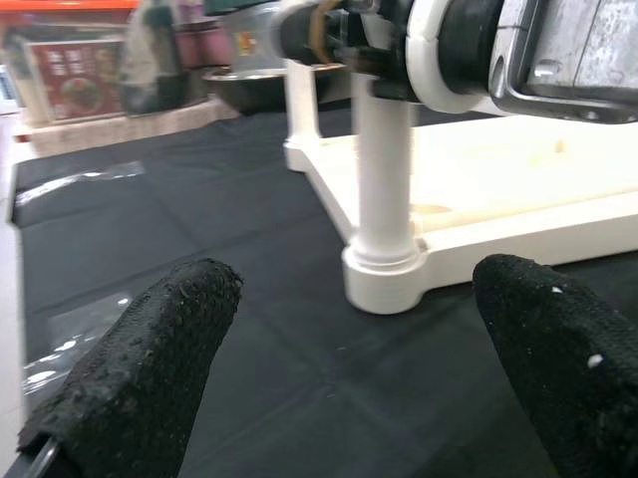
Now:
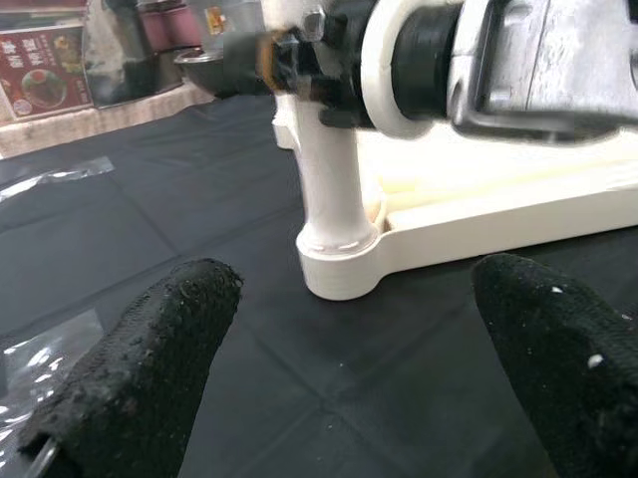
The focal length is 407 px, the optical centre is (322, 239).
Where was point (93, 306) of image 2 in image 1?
[124, 288]
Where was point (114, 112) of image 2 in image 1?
[143, 121]
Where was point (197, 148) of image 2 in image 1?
[222, 159]
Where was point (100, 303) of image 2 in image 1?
[131, 286]
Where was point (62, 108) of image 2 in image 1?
[96, 114]
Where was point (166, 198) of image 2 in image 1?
[192, 201]
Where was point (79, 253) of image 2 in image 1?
[112, 243]
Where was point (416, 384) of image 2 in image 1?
[407, 370]
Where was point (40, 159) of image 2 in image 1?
[73, 160]
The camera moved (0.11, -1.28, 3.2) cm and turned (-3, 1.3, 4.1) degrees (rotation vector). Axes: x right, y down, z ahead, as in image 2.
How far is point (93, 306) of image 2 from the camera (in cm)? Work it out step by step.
Same point in image 1: (124, 288)
Lens distortion: small
With the camera's turn undone = (124, 288) rotated by (3, -1.3, -4.1) degrees = (117, 281)
Shift in y = 281 − 306 = -25 px
Pixels from centre = 281 − 239 = 42 px
Depth = (focal length × move down − pixels from centre × move ahead) / shift = (407 × (-1.28) − 42 × 3.2) / (-25) = (-520.96 − 134.4) / (-25) = -655.36 / (-25) = 26.2 cm
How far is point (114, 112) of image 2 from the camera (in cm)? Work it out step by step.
Same point in image 1: (143, 121)
Lens distortion: small
With the camera's turn undone = (143, 121) rotated by (3, -1.3, -4.1) degrees = (120, 110)
Shift in x = 120 − 114 = 6 px, too small to triangulate
Depth by eye ≈ 103.0 cm
